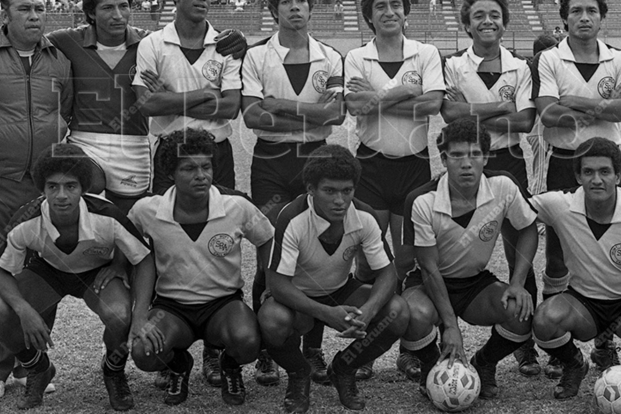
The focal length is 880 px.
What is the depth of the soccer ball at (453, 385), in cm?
441.8
